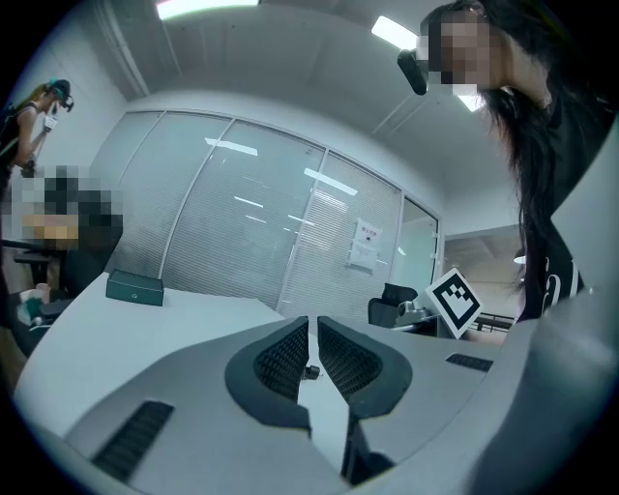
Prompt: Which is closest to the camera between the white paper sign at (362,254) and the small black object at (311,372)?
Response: the small black object

